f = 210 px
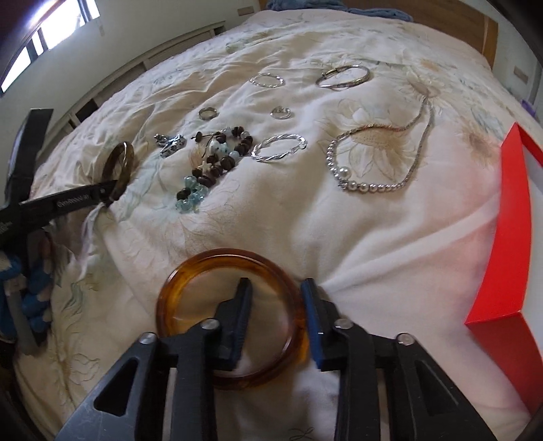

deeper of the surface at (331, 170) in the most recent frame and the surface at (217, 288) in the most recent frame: The surface at (331, 170) in the most recent frame.
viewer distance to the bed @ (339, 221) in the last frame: 108 millimeters.
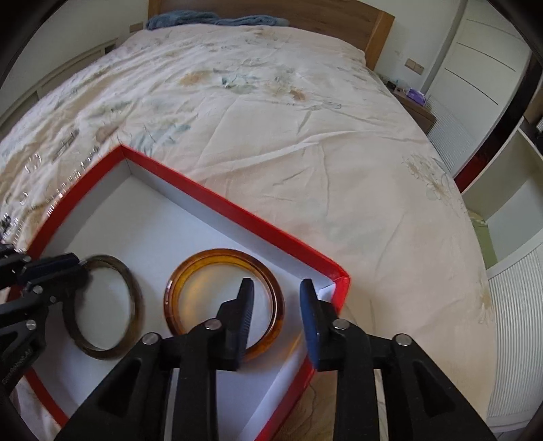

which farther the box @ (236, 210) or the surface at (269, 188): The surface at (269, 188).
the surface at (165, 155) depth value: 174 millimeters.
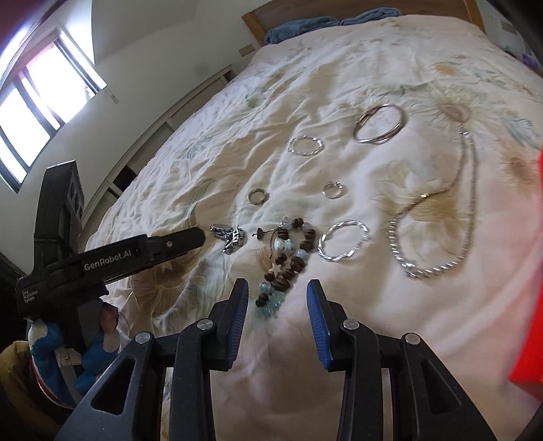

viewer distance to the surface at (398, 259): 120 millimeters.
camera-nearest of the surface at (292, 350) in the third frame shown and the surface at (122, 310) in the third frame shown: The surface at (292, 350) in the third frame shown.
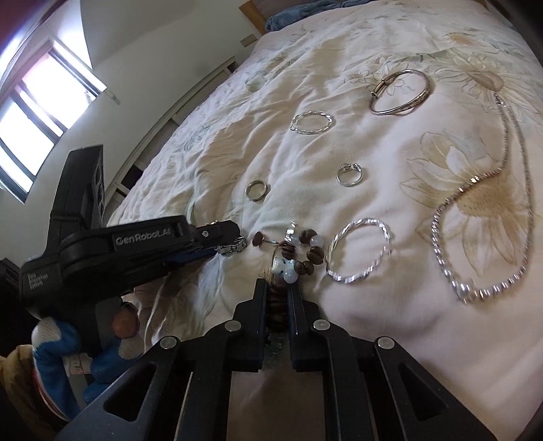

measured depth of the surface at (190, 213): 209 millimeters.
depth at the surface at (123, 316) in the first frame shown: 85 millimeters.
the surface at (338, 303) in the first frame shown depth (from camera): 89 millimeters.
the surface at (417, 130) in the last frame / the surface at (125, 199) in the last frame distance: 897 millimeters.
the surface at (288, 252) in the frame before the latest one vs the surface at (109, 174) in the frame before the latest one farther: The surface at (109, 174) in the frame before the latest one.
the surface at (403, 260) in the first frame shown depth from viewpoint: 90 millimeters.
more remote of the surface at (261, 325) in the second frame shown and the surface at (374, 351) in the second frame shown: The surface at (261, 325) in the second frame shown.
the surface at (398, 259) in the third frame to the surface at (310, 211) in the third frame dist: 87 millimeters.
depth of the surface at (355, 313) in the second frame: 132 millimeters.
